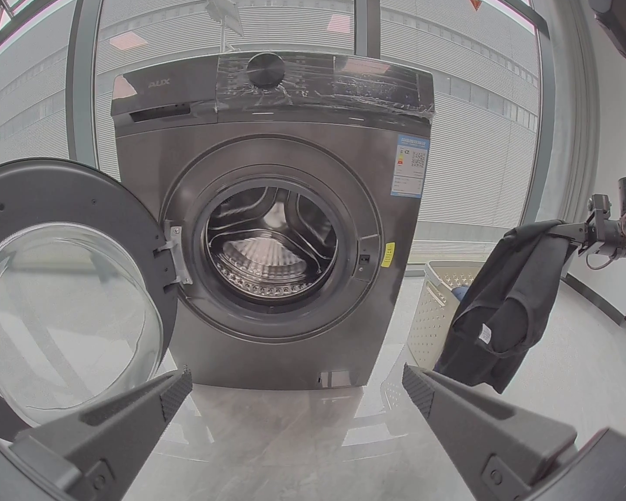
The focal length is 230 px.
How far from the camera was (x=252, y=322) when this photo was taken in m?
0.50

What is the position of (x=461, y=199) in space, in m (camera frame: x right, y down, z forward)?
(0.936, -0.324, 1.278)

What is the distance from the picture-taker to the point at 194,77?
281 mm

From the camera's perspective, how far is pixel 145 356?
0.29 meters

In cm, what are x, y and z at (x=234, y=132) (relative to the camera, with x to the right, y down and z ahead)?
(-12.5, -19.4, 33.0)

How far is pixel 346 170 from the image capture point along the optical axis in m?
0.38

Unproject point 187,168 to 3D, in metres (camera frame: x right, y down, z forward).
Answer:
(-0.217, -0.146, 0.347)

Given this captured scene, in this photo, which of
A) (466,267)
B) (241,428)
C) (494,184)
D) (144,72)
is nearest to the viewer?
(144,72)

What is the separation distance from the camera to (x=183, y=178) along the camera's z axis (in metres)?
0.35

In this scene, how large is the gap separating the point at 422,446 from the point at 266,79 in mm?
898

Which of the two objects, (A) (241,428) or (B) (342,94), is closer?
(B) (342,94)

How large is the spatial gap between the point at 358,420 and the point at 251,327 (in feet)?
1.37

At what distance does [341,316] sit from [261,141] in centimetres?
40.4

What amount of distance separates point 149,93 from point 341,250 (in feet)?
1.48

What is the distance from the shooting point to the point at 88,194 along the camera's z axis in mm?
214

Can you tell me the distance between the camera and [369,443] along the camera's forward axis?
1.581 ft

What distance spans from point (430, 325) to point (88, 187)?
899mm

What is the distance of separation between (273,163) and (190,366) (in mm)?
590

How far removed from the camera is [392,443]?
1.574 ft

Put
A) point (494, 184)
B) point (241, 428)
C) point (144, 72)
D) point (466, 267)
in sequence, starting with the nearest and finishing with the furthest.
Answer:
point (144, 72), point (241, 428), point (466, 267), point (494, 184)

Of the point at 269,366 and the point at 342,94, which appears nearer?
the point at 342,94

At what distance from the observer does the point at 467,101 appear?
3.327 ft
